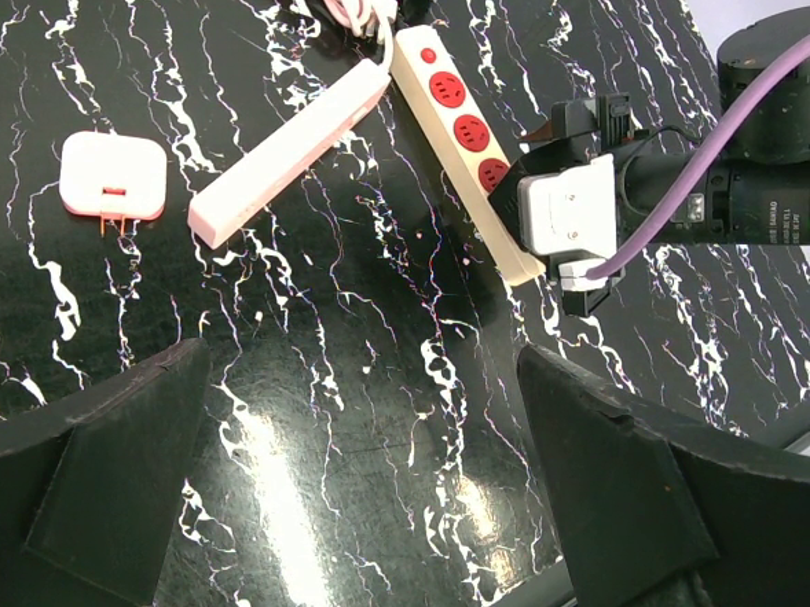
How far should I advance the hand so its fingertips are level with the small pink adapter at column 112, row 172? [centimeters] 20.7
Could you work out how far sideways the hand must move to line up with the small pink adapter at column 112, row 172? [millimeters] left by 174
